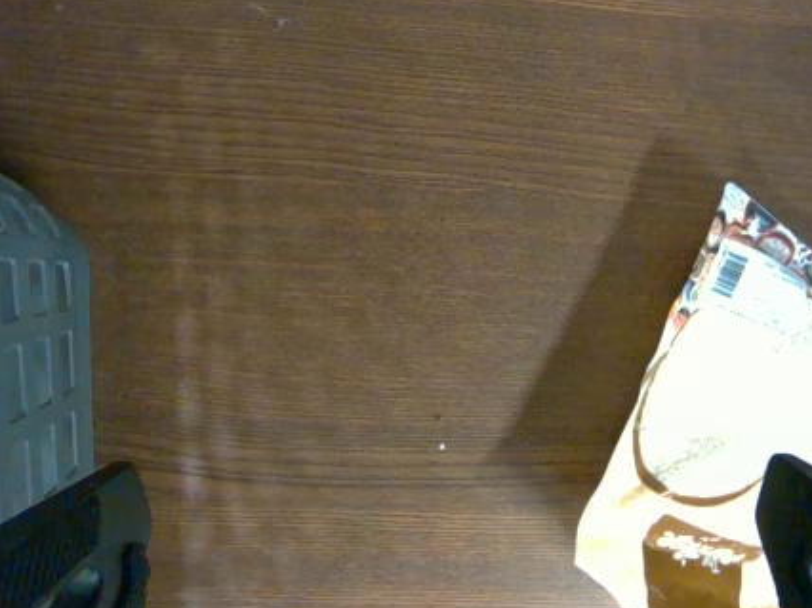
Input: Would the gripper have to move left or right to meet the barcode label seen at column 736, row 262? Reply in plain English.
Output: Right!
Input: Tell me how much farther the gripper must advance to line up with the barcode label seen at column 736, row 262. Report lengths in inches. Roughly is fine. Reply in plain English.
Output: 9 inches forward.
